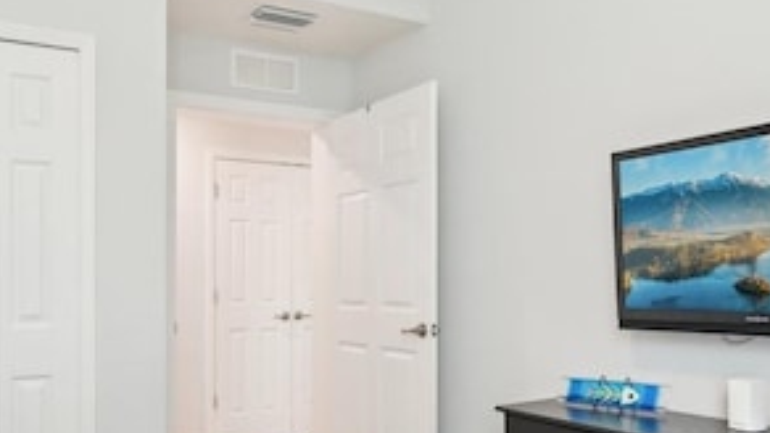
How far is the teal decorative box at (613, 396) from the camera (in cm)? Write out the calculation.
Edges: (565, 389), (662, 398)
Actual span ≈ 34.6 cm
Span in pixels = √((662 − 565)² + (398 − 389)²) = 97 px
Focal length ≈ 770 px
Depth = focal length × actual span / span in pixels = 770 × 34.6 / 97 = 274.7 cm
